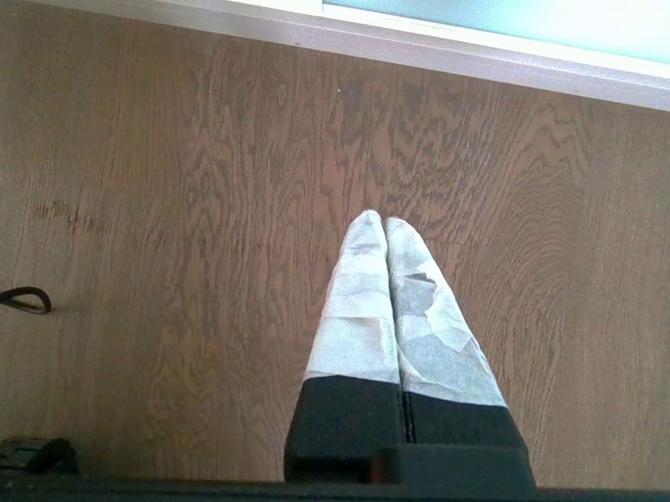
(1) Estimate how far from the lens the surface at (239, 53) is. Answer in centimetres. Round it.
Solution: 57 centimetres.
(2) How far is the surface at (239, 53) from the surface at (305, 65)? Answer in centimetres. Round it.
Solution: 9 centimetres.
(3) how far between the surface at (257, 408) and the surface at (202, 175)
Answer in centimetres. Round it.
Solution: 31 centimetres.
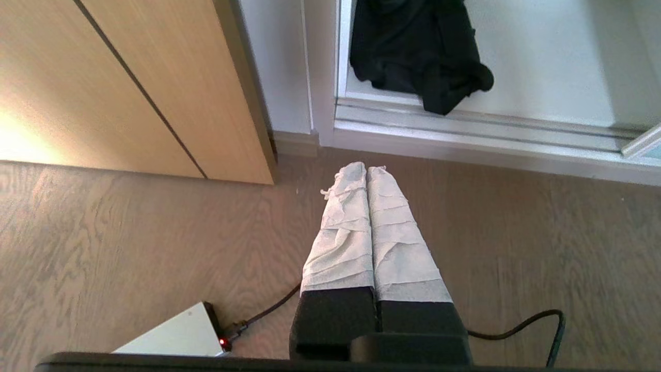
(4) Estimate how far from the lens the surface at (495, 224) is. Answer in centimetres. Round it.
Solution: 74 centimetres.
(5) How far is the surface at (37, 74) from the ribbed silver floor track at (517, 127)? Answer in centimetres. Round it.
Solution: 89 centimetres.
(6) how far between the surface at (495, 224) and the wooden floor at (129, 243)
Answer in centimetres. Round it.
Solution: 79 centimetres.
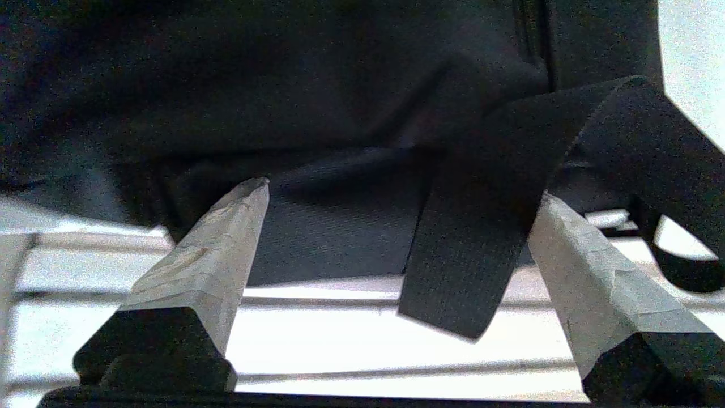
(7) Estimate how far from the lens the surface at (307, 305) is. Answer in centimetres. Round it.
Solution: 20 centimetres.
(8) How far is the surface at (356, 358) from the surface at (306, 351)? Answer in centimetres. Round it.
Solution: 3 centimetres.
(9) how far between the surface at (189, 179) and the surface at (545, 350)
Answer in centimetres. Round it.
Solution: 23 centimetres.
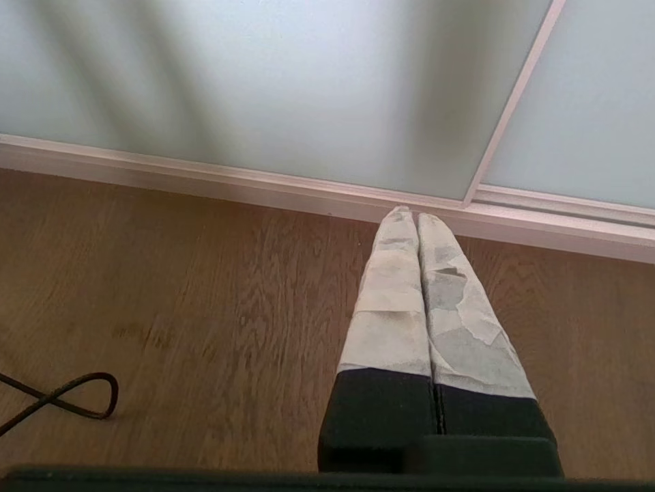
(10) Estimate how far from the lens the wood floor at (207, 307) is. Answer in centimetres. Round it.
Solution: 73 centimetres.
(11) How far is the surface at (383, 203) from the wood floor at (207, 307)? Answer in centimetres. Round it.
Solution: 33 centimetres.
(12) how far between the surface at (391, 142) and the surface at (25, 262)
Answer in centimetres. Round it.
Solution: 63 centimetres.
